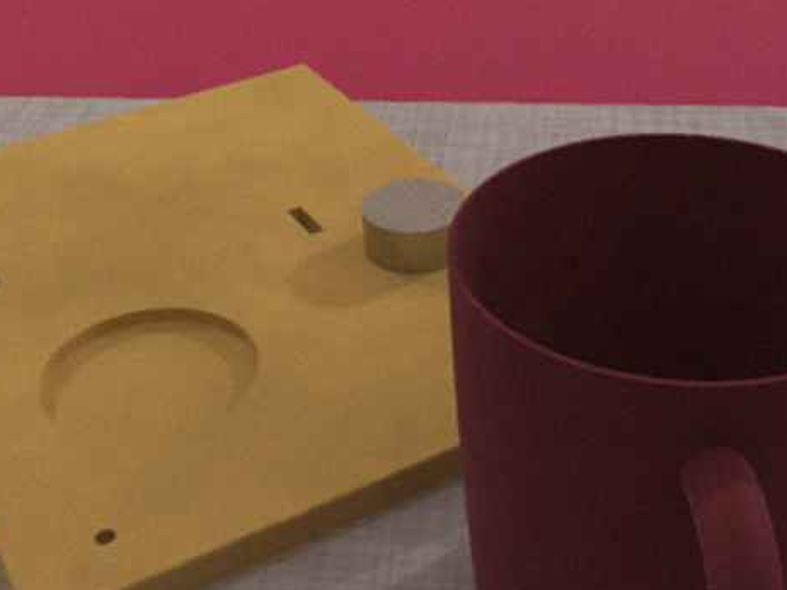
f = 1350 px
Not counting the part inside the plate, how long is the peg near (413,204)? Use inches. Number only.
0.5

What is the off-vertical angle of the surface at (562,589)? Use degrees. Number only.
3

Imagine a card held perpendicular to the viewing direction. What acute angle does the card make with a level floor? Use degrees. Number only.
56

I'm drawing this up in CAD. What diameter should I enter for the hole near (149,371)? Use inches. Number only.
2.0

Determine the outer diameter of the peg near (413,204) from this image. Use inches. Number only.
1.1

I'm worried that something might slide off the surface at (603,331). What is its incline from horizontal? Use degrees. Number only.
87

